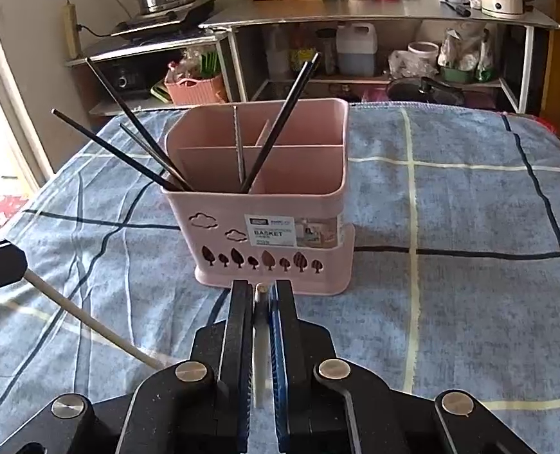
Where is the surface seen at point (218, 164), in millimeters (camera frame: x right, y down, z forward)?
(-52, -53, 331)

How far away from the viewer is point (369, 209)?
418 mm

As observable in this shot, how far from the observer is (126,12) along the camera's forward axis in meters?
1.636

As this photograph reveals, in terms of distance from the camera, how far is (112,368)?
30.6 cm

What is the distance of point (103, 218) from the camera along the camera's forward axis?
473 millimetres

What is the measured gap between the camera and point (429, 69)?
1.373 m

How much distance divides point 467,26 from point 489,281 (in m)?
1.237

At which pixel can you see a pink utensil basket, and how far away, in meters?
(269, 232), 0.314 meters

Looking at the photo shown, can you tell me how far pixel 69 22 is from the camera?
4.228 feet

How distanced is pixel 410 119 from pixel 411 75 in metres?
0.989

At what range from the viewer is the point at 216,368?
0.085m

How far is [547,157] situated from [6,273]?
0.587 m

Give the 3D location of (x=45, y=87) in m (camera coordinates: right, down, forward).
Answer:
(-0.938, -0.545, 1.311)

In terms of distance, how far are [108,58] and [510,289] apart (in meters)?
1.524

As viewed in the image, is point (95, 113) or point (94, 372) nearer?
point (94, 372)

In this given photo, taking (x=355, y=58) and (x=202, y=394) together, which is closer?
(x=202, y=394)

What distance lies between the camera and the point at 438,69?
54.64 inches

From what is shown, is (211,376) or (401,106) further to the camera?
(401,106)
